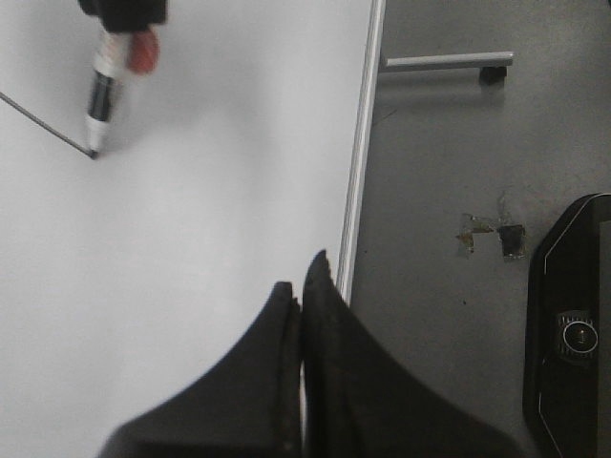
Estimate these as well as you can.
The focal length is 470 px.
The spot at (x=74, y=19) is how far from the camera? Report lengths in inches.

12 inches

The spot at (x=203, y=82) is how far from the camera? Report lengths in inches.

13 inches

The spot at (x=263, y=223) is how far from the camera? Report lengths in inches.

14 inches

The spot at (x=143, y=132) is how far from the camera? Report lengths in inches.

12 inches

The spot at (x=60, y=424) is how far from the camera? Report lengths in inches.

10 inches

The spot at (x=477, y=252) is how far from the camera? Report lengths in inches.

40 inches

